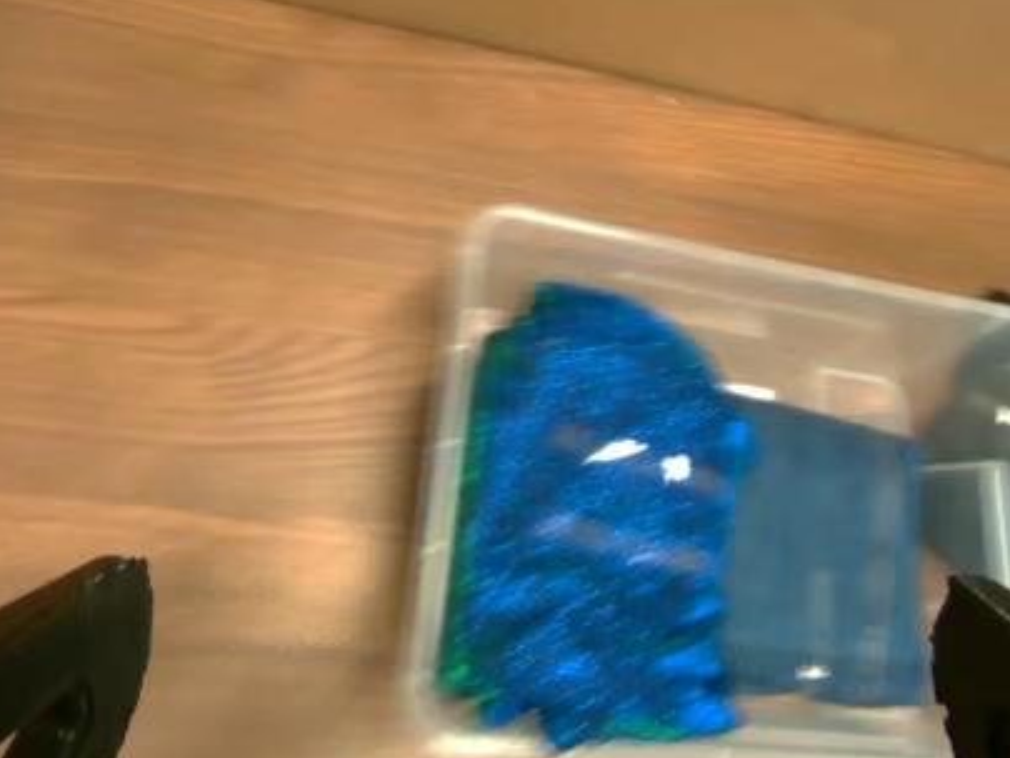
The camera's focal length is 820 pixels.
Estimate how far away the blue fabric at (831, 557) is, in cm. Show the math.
True size ≈ 17.5 cm
Endpoints: (822, 700), (840, 420)
Apparent size = sqrt((840 - 822)^2 + (700 - 420)^2) = 281 px
Distance = focal length * true size / apparent size = 820 * 17.5 / 281 = 51.1 cm
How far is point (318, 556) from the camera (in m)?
0.500
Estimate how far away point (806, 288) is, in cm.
50.3
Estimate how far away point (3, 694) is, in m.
0.071
